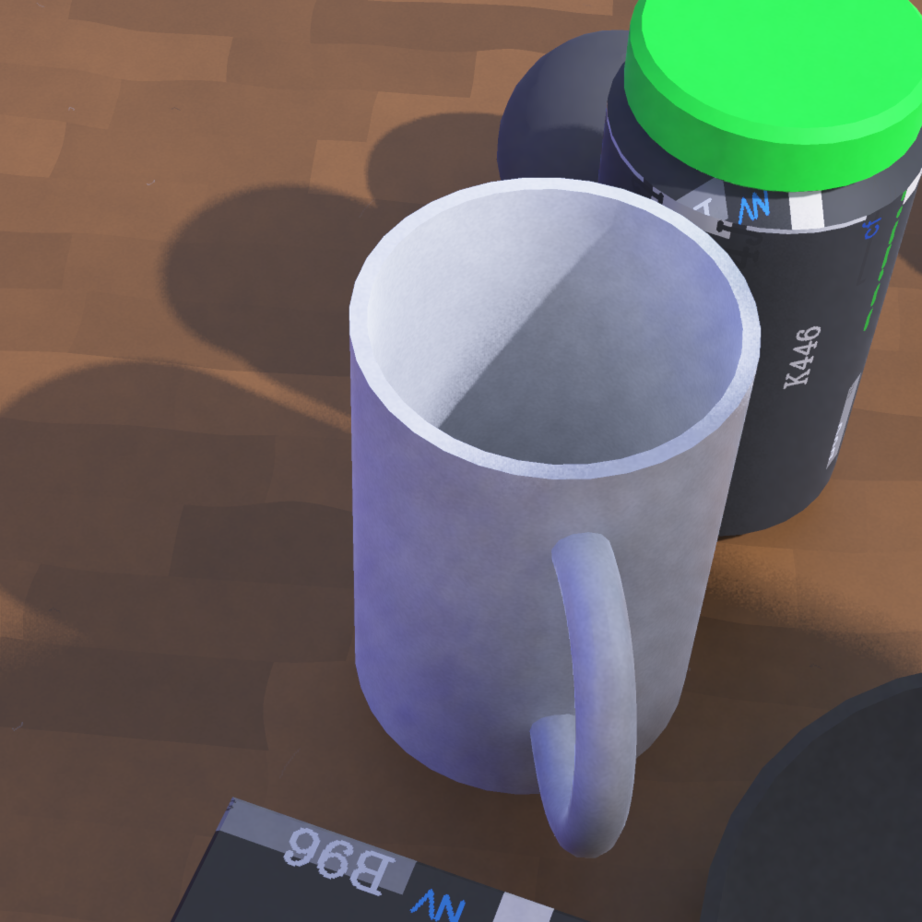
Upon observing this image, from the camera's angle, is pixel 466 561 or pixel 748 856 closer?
pixel 466 561

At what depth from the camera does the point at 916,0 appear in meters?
0.545

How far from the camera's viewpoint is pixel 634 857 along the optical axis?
37.2cm

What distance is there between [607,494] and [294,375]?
15.6cm

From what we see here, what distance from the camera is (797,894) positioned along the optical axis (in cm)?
35.6

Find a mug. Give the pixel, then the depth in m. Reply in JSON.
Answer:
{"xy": [494, 541], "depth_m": 0.317}

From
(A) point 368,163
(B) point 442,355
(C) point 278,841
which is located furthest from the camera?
(A) point 368,163

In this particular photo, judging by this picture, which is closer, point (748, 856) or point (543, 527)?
point (543, 527)

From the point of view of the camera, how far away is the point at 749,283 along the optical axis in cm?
35.5

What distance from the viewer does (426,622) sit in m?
0.345

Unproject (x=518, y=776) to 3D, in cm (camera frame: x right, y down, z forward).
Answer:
(1.1, 6.2, 37.5)

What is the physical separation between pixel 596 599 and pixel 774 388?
3.63 inches

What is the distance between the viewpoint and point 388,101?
51.0 centimetres

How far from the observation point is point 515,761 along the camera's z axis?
0.370 metres

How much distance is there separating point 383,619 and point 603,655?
0.226 ft

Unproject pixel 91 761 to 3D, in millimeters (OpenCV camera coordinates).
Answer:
(-74, 60, 382)

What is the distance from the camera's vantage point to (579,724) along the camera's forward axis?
0.305m

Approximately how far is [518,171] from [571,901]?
0.170m
